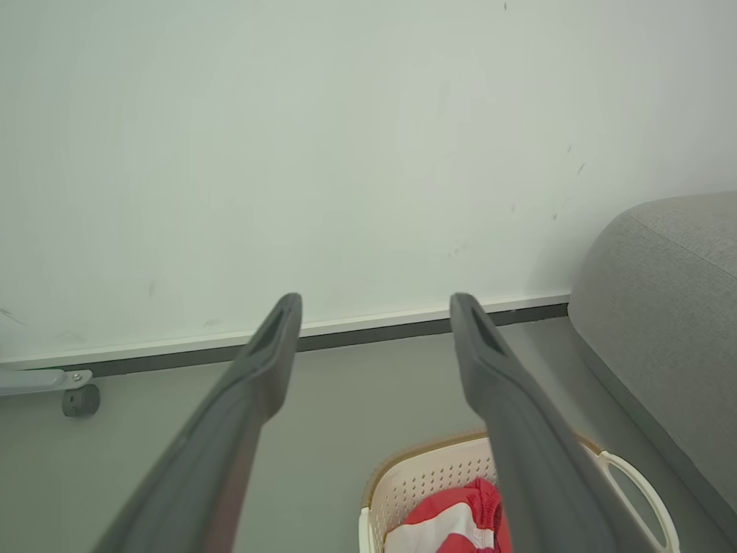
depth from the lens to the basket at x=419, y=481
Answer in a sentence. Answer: Seen from the camera, the basket at x=419, y=481 lies at a depth of 44.9 centimetres.
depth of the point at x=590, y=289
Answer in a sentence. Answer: Seen from the camera, the point at x=590, y=289 lies at a depth of 59.9 centimetres.
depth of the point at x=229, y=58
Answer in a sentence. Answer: Seen from the camera, the point at x=229, y=58 lies at a depth of 50.6 centimetres.
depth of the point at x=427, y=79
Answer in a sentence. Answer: Seen from the camera, the point at x=427, y=79 lies at a depth of 55.5 centimetres.
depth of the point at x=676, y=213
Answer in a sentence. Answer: Seen from the camera, the point at x=676, y=213 lies at a depth of 51.3 centimetres.
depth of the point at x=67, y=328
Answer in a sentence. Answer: Seen from the camera, the point at x=67, y=328 lies at a depth of 65.8 centimetres.
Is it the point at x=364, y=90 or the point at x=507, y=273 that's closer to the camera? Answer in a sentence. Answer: Of the point at x=364, y=90 and the point at x=507, y=273, the lower depth value goes to the point at x=364, y=90.
